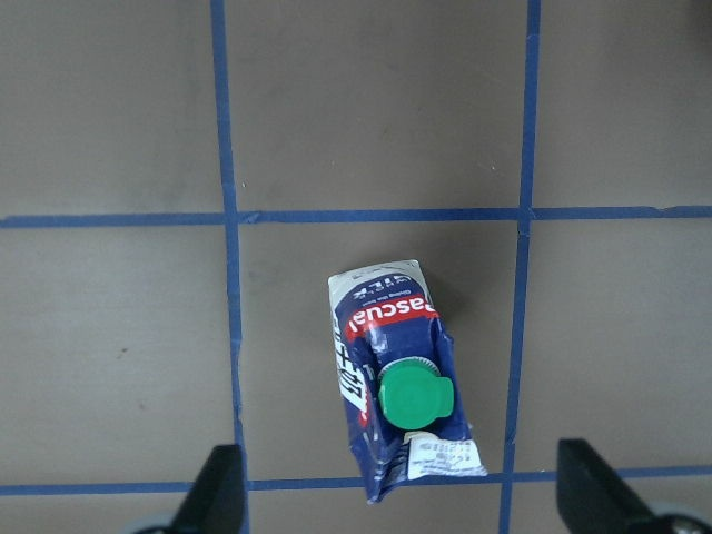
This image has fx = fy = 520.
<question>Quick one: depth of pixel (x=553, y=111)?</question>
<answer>Maybe 39.6 centimetres.</answer>
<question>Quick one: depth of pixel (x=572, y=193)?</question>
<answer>Maybe 40.9 centimetres.</answer>
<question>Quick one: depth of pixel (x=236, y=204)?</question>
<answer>Maybe 40.3 centimetres.</answer>
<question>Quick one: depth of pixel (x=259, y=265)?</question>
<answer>Maybe 41.4 centimetres.</answer>
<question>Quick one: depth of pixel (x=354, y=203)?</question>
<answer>Maybe 40.6 centimetres.</answer>
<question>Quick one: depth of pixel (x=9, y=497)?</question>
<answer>Maybe 44.5 centimetres.</answer>
